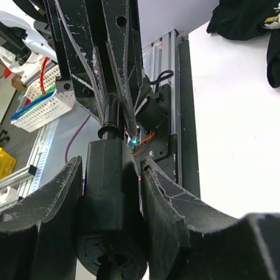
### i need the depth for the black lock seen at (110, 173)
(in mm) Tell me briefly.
That's 126 mm.

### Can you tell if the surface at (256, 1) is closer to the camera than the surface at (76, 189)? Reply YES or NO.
NO

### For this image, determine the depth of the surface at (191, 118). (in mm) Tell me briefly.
Roughly 569 mm from the viewpoint.

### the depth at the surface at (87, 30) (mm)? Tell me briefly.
Approximately 188 mm.

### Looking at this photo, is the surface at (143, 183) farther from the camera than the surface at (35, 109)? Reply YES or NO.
NO

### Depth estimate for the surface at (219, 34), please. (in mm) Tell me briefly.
Estimated at 615 mm.

